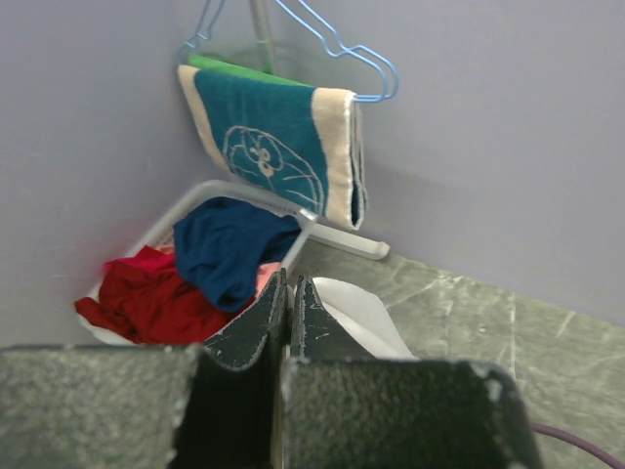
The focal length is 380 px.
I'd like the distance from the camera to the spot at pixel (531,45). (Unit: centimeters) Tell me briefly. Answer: Its depth is about 39.5 cm.
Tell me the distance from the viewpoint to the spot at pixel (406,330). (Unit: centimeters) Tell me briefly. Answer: It's 62.0 cm away.
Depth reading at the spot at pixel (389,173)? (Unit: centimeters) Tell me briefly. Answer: The camera is 60.5 cm from the spot at pixel (389,173).
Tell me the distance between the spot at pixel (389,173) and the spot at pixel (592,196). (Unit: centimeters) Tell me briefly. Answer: I get 26.9 cm.
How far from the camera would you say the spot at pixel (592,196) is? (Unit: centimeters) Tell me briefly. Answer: Somewhere near 47.7 cm.
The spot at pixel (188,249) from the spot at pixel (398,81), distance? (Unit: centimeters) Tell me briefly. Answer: My estimate is 38.7 cm.
